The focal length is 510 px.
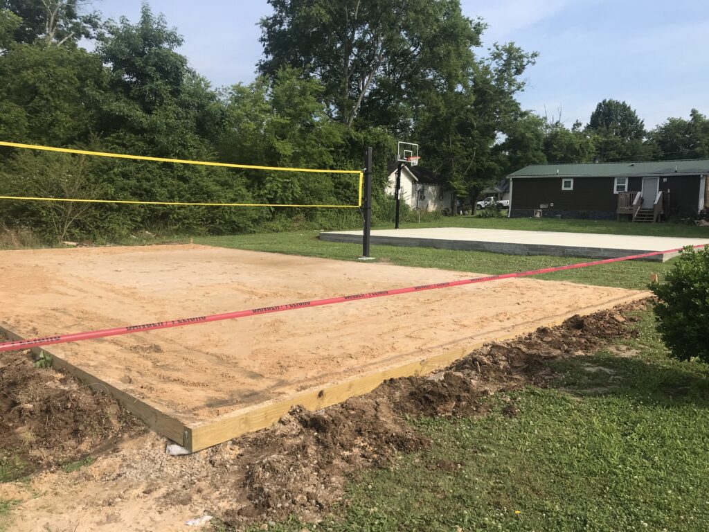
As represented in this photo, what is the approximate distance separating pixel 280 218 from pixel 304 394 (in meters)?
17.4

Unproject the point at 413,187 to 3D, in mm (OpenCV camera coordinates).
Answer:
(4213, -5593, 36188)

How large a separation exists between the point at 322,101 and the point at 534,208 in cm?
1409

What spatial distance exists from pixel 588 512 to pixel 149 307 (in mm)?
4847

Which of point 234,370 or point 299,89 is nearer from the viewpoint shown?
point 234,370

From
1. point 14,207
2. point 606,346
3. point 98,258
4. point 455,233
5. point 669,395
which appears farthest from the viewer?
point 455,233

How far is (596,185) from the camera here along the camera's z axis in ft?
90.4

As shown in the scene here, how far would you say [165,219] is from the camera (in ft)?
54.4

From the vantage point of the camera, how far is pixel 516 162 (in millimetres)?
38375

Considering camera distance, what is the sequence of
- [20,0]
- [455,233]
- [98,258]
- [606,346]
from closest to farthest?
[606,346]
[98,258]
[455,233]
[20,0]

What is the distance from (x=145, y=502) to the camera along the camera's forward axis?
7.09 feet

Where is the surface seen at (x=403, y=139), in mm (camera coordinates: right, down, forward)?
(3462, -8962, 36062)

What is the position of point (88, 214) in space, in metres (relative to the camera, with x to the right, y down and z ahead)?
(-7.48, -1.45, 14.32)

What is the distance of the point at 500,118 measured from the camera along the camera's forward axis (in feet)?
121

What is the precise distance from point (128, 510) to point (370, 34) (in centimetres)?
3185

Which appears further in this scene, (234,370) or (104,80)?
(104,80)

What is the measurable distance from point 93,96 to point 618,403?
19598 millimetres

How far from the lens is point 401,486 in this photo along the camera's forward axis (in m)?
2.29

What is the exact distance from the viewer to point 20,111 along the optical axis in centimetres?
1756

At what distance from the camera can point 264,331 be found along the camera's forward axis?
473 centimetres

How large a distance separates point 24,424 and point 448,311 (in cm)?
404

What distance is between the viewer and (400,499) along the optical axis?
2189mm

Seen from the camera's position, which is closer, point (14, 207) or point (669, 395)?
point (669, 395)
